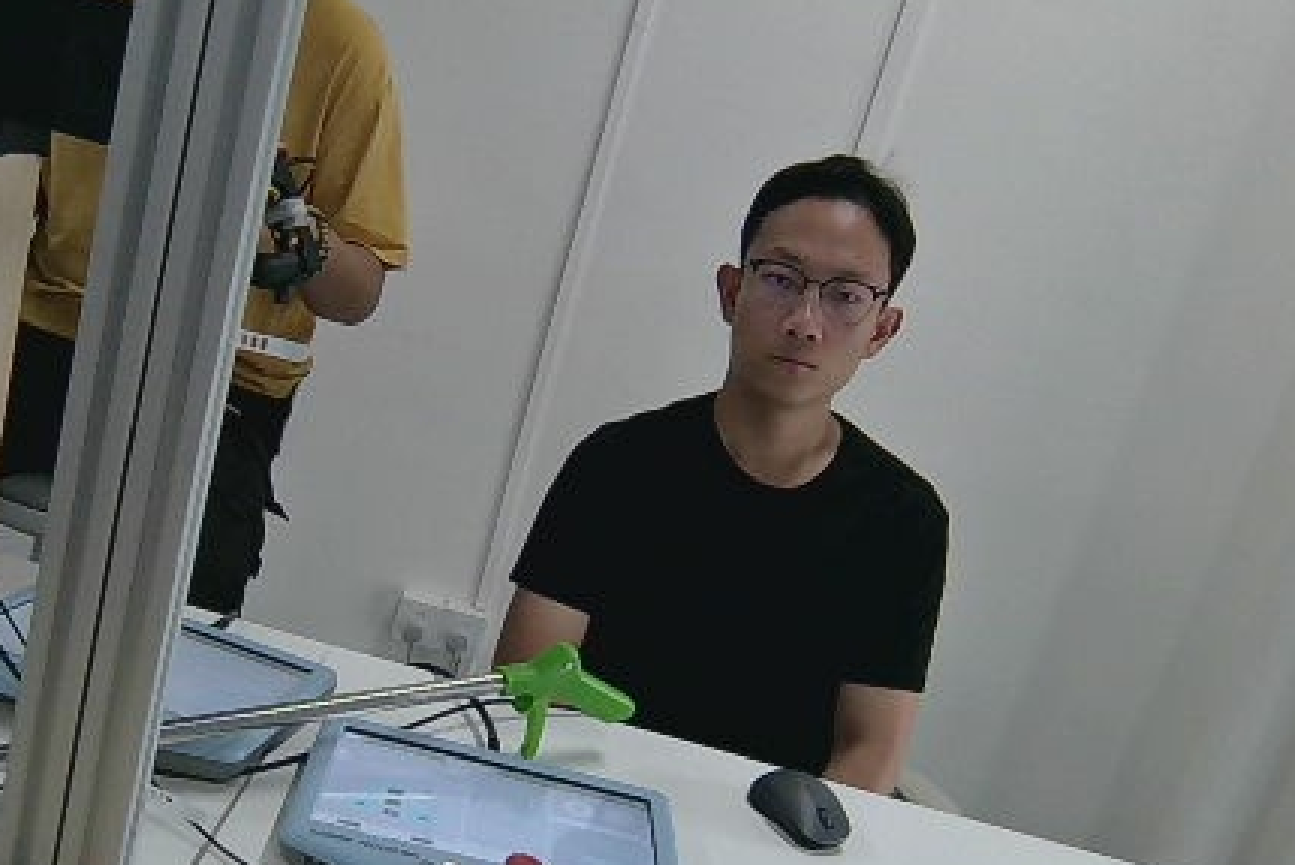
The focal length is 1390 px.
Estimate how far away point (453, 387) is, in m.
2.528
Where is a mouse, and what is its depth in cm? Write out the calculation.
Location: (784, 794)
Opposite edges: (767, 772), (840, 845)
Span in the image = √((840 - 767)² + (845 - 772)²) = 103 px
Physical span ≈ 9.3 cm
Depth = focal length × physical span / span in the image = 1390 × 9.3 / 103 = 125.5 cm
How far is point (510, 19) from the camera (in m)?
2.332
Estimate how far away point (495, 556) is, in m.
2.616
